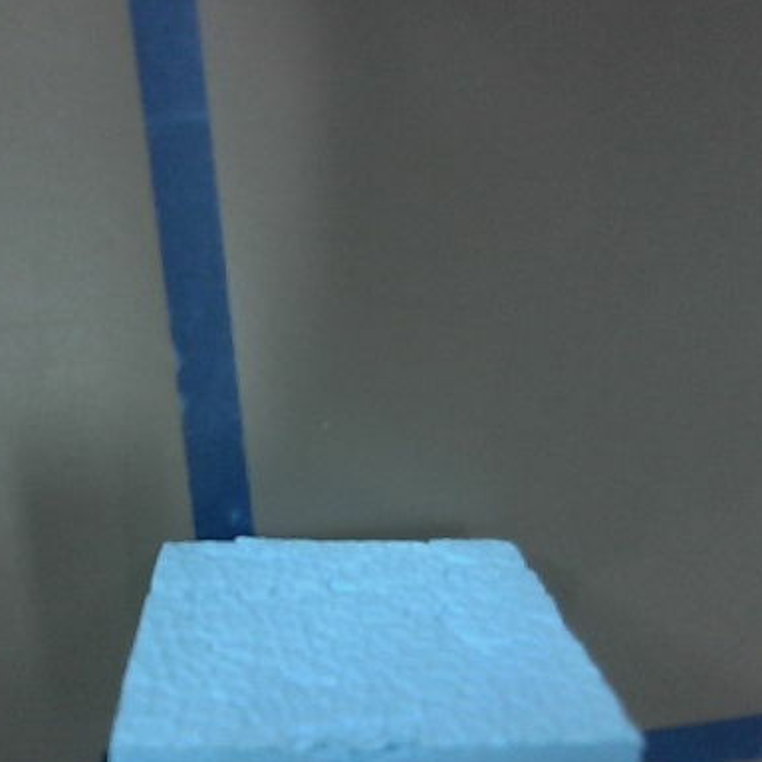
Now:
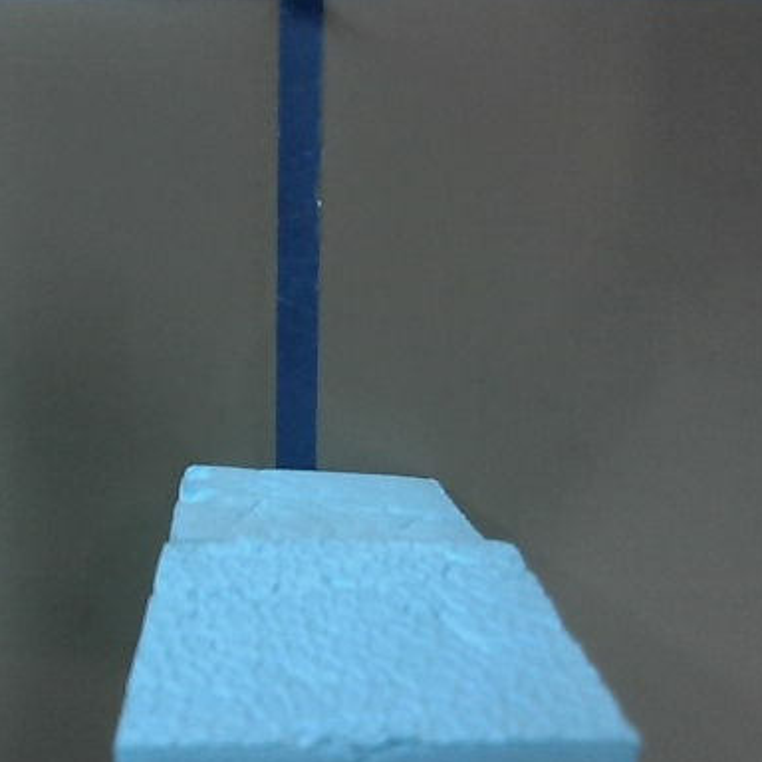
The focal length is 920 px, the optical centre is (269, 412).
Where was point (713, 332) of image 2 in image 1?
out of view
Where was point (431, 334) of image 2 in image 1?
out of view
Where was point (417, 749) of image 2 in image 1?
moved
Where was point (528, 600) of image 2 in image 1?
moved
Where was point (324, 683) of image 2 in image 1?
moved
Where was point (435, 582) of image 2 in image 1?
moved
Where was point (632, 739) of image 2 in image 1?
moved
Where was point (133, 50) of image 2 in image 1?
out of view
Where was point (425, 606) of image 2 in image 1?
moved
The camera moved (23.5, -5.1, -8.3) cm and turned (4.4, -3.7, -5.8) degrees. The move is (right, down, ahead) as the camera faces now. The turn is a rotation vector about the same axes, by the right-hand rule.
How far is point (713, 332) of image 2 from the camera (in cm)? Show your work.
In image 1: out of view, so can't triangulate
Depth by eye ≈ 22.0 cm
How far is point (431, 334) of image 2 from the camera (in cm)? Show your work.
In image 1: out of view, so can't triangulate
Depth by eye ≈ 22.0 cm
